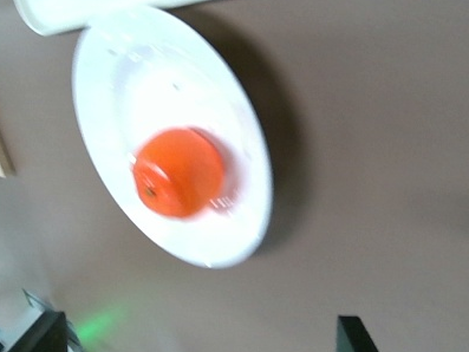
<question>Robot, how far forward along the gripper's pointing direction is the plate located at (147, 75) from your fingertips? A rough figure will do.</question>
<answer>0.23 m along the approach axis.</answer>
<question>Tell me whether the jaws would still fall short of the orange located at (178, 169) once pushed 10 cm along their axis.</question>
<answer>Yes</answer>
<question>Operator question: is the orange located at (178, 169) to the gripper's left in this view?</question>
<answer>Yes</answer>
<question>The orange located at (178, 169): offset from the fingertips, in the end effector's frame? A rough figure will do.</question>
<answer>The gripper should go 0.03 m to the left, 0.03 m up and 0.18 m forward.</answer>
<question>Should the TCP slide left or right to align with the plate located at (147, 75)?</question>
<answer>Hmm, left.</answer>
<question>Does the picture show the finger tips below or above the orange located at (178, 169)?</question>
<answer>In the picture, the finger tips are below the orange located at (178, 169).</answer>
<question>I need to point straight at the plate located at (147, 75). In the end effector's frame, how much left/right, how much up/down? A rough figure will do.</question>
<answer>The sideways and vertical offset from the gripper's axis to the plate located at (147, 75) is 0.06 m to the left and 0.10 m up.</answer>
